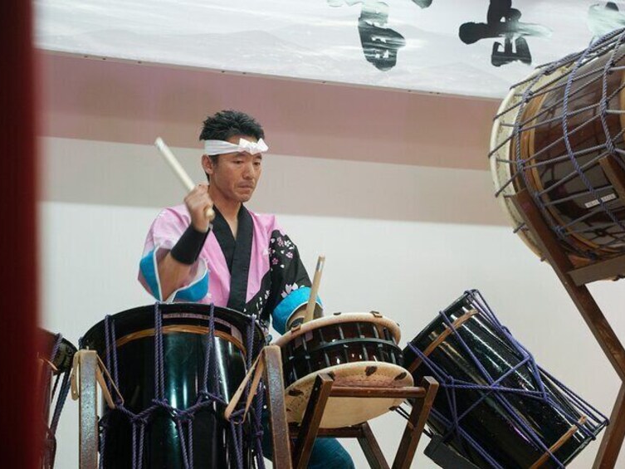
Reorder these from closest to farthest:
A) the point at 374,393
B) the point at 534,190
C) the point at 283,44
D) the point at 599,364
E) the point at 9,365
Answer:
the point at 9,365 → the point at 374,393 → the point at 534,190 → the point at 283,44 → the point at 599,364

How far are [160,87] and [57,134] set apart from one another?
15.6 inches

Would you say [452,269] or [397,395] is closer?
[397,395]

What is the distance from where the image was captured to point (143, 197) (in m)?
2.91

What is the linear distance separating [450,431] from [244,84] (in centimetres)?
156

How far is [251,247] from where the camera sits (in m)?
2.37

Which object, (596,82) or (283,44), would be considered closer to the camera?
(596,82)

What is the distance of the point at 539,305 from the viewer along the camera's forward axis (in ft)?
10.7

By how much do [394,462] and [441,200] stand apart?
55.2 inches

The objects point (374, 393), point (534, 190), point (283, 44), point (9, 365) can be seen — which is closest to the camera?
point (9, 365)

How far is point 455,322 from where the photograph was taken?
211 cm

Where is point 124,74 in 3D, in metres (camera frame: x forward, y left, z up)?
(2.95, 0.67, 0.57)

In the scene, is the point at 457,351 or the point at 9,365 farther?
the point at 457,351

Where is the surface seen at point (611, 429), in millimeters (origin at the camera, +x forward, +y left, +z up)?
(2159, -783, -511)

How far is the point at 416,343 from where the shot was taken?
2.14m

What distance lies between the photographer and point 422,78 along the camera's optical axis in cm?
287

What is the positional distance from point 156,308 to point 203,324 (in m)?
0.10

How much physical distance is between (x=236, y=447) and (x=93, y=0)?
5.36 feet

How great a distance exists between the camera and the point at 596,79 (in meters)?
2.08

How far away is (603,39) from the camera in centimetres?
224

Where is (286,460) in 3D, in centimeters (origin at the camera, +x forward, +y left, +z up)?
(151, 5, -41)

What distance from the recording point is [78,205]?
9.37ft

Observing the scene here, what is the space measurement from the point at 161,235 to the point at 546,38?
1.68 meters
